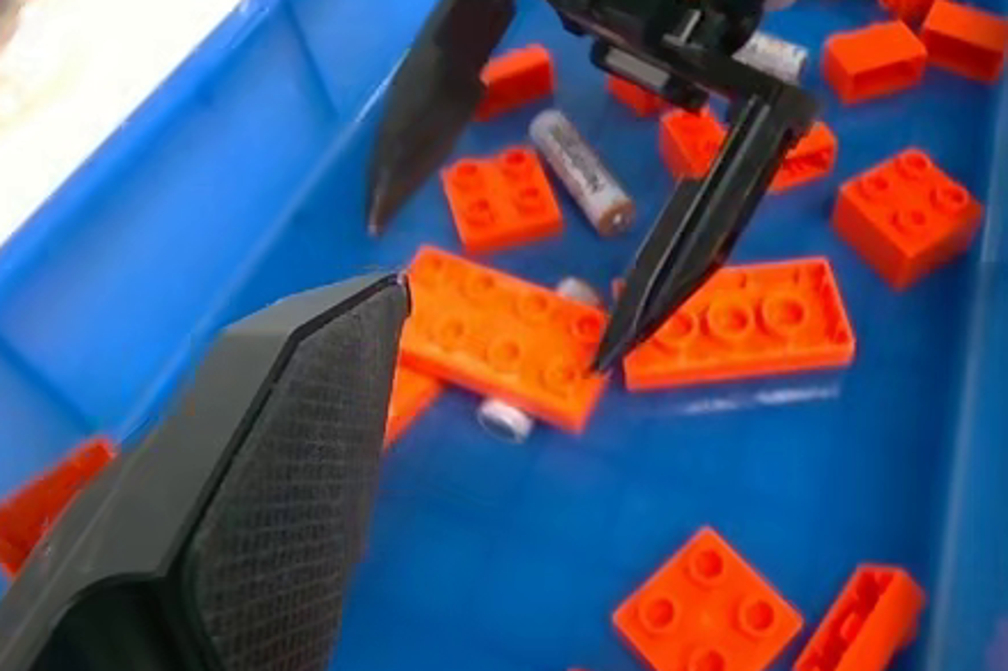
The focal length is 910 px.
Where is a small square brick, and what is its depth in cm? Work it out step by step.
Position in the image: (504, 196)
Endpoints: (450, 214), (552, 186)
Size in the image = sqrt((552 - 450)**2 + (214 - 186)**2) = 106 px
True size ~ 3.1 cm
Distance from the camera = focal length * true size / size in the image = 910 * 3.1 / 106 = 26.6 cm
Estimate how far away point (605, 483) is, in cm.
22.1
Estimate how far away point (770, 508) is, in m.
0.216
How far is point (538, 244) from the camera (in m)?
0.266
